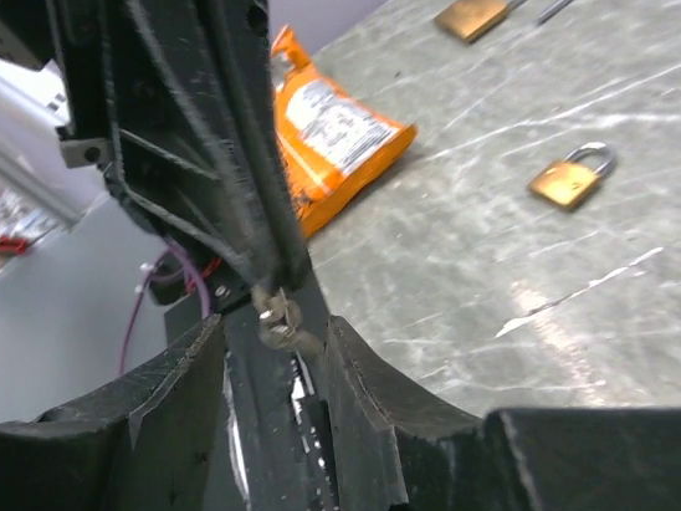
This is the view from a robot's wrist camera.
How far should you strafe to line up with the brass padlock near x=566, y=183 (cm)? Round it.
20 cm right
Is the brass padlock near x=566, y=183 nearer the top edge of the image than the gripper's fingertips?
Yes
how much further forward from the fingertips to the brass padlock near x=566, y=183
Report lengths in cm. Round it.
Approx. 19 cm
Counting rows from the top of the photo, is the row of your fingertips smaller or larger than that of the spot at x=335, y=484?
Smaller
